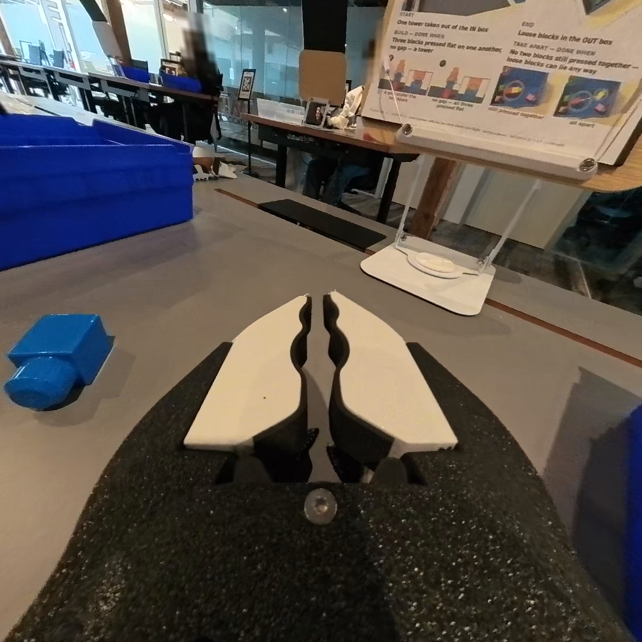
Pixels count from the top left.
Which has more distance from the camera: point (397, 553) or point (615, 300)?
Answer: point (615, 300)
Which of these two is further from the camera: point (418, 210), point (11, 2)?
Answer: point (11, 2)
I'd like to know which is nearer the camera: point (585, 276) or point (628, 360).
Answer: point (628, 360)
Tell me the distance from the camera to point (1, 86). In feet, please. Just the number.
Answer: 13.6
Between point (585, 276) and point (1, 86), what's the distance, in feet? Just the number.
Answer: 27.0
I need the actual distance from point (418, 210) to point (615, 300), not the on-screen one. In feet, please. Just the number.
Answer: 5.5
